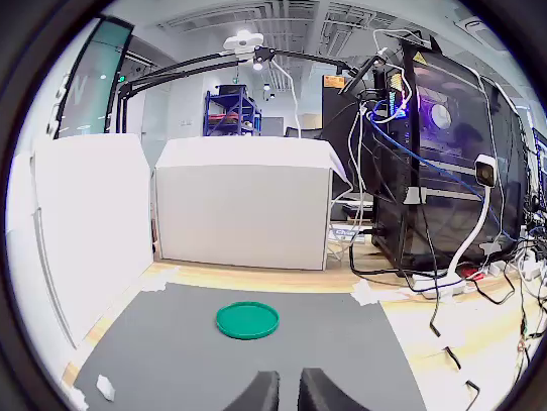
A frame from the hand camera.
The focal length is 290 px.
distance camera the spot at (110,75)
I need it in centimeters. 208.5 cm or so.
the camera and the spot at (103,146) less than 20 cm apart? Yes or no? no
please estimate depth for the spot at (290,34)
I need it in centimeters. The spot at (290,34) sits about 364.4 cm away.
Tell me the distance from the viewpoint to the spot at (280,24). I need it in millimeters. Maybe 3250 mm.
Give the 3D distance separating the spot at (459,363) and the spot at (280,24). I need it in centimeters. Roughly 421.1 cm in a straight line.
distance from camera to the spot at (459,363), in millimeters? Looks like 206 mm.
